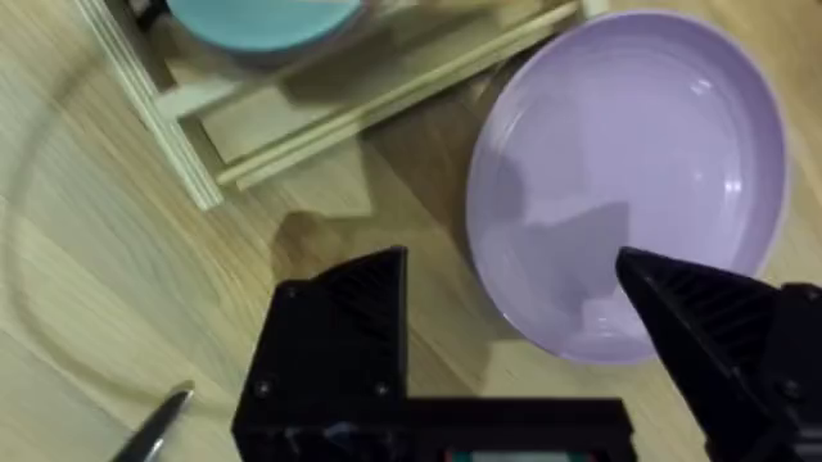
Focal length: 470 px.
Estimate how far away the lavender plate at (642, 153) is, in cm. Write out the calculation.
True size ≈ 17.5 cm
Opposite edges: (487, 289), (761, 73)
Apparent size = sqrt((761 - 487)^2 + (289 - 73)^2) = 349 px
Distance = focal length * true size / apparent size = 470 * 17.5 / 349 = 23.6 cm
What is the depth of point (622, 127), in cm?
24.6
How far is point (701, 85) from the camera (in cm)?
24.2
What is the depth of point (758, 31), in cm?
25.7
